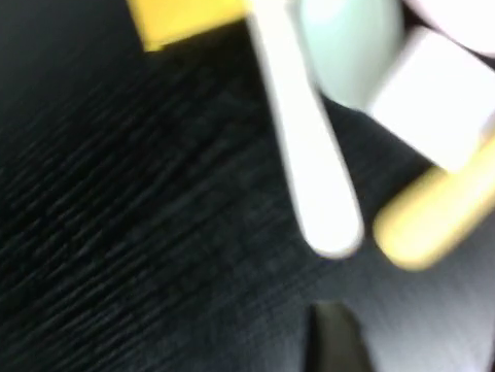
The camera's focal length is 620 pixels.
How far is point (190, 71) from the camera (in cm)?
24.3
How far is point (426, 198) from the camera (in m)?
0.240
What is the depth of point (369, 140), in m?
0.243
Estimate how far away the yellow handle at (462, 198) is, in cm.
24.1
